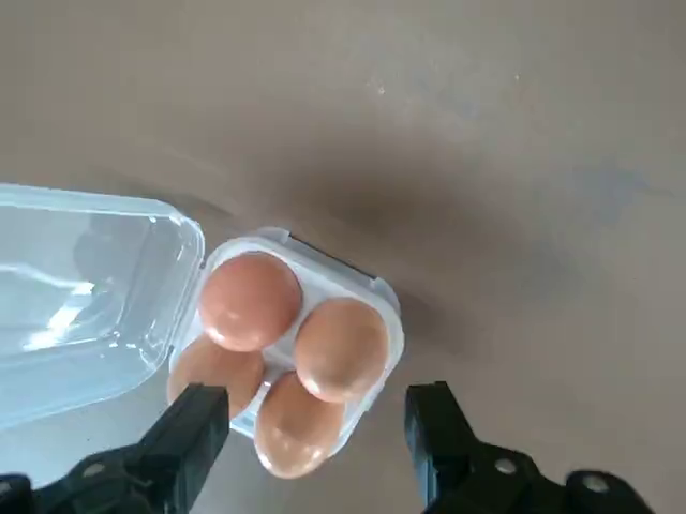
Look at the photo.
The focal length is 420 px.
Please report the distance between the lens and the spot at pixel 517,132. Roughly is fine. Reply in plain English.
Approximately 8 in.
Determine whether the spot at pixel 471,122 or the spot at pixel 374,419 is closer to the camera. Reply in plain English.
It's the spot at pixel 471,122.
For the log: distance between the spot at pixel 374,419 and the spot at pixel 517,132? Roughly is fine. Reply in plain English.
Roughly 7 in.
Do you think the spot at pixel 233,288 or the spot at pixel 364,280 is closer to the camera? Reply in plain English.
It's the spot at pixel 233,288.
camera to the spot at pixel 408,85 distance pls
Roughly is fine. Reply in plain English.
Estimated at 8 in.
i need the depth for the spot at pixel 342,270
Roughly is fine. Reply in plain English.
The depth is 8 in.
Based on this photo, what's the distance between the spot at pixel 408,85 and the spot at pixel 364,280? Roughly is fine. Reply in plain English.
About 4 in, straight-line.
